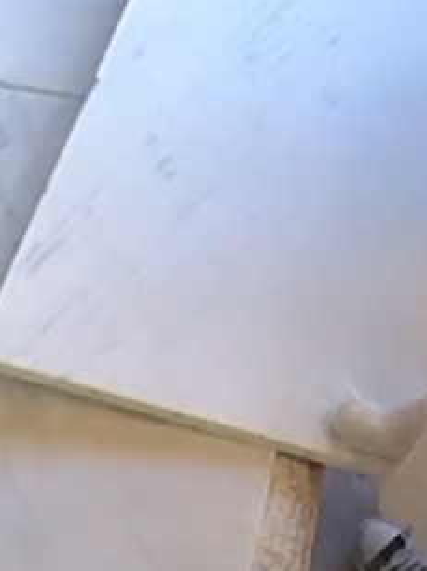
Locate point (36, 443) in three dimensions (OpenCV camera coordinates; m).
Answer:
(-0.088, 0.079, 0.535)

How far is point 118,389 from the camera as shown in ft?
1.78

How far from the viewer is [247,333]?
573mm

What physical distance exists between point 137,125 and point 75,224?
85 millimetres

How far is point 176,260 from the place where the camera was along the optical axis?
59.0cm

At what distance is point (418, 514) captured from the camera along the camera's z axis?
0.51 metres

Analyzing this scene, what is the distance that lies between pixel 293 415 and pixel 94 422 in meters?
0.10

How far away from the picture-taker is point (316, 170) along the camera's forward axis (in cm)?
64.6

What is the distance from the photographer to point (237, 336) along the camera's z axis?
57.1 cm

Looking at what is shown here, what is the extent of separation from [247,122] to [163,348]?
0.559ft

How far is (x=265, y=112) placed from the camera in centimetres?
66.9

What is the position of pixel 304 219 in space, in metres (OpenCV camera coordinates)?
(0.053, -0.038, 0.623)

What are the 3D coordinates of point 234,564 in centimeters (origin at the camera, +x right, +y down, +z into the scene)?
(1.0, 13.3, 50.4)

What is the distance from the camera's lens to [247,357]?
564 mm

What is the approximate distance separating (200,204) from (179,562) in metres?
0.21

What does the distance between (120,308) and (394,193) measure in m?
0.19

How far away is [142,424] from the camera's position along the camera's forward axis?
0.54m

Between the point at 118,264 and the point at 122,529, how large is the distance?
14.8cm
